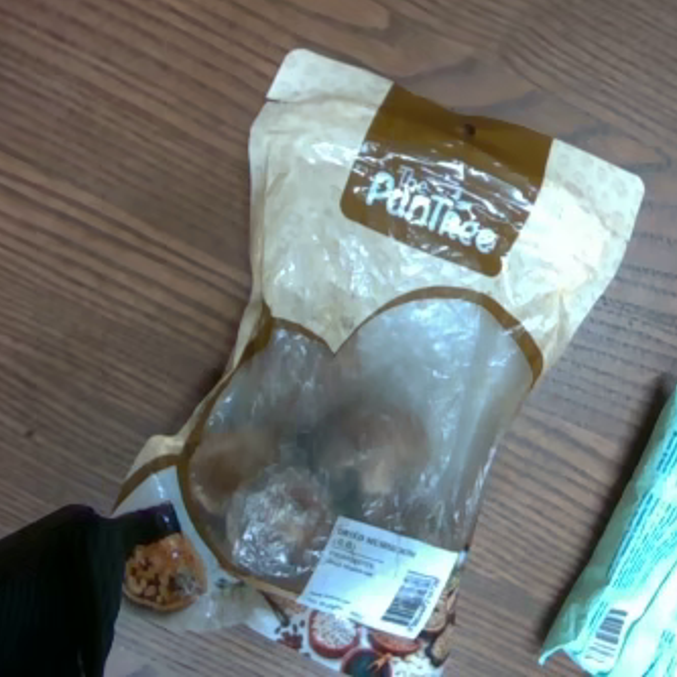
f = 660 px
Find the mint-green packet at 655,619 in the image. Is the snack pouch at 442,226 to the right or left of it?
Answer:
left
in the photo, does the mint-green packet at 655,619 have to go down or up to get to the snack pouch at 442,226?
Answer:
up
